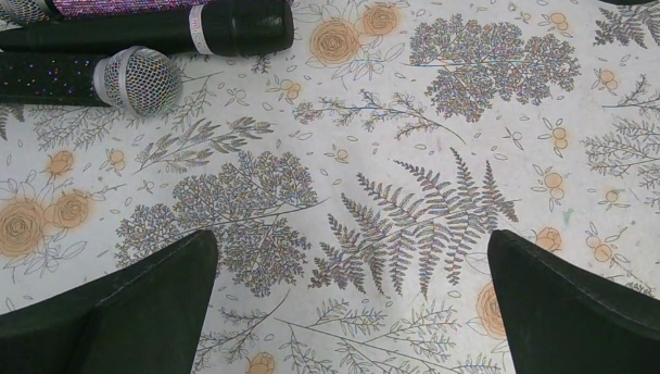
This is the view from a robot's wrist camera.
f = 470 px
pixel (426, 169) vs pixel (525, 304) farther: pixel (426, 169)
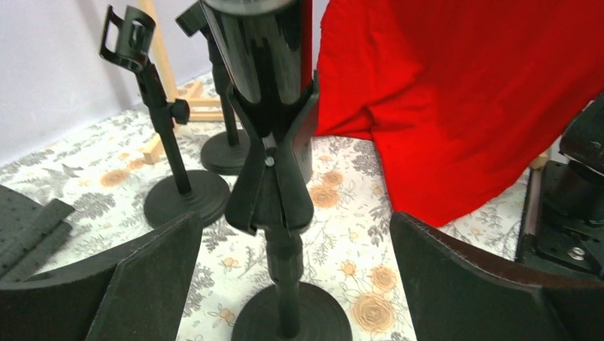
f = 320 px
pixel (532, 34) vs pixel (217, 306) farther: pixel (532, 34)
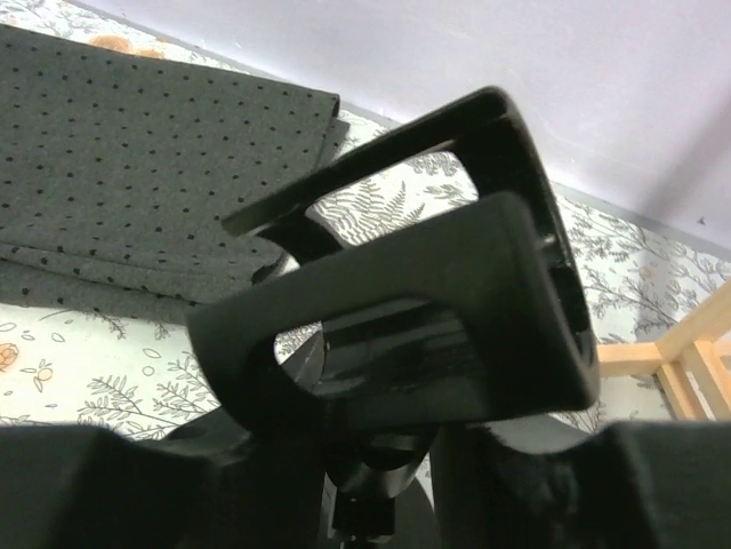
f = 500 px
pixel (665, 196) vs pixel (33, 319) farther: pixel (665, 196)
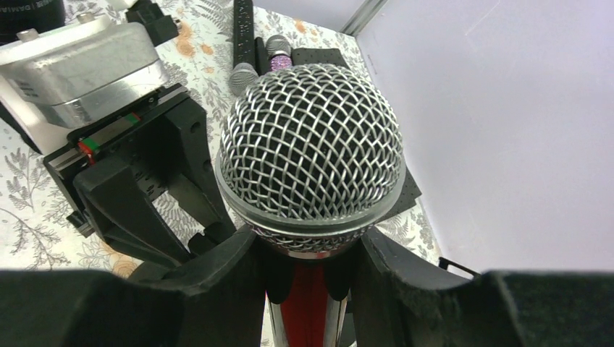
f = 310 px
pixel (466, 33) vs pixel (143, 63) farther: pixel (466, 33)
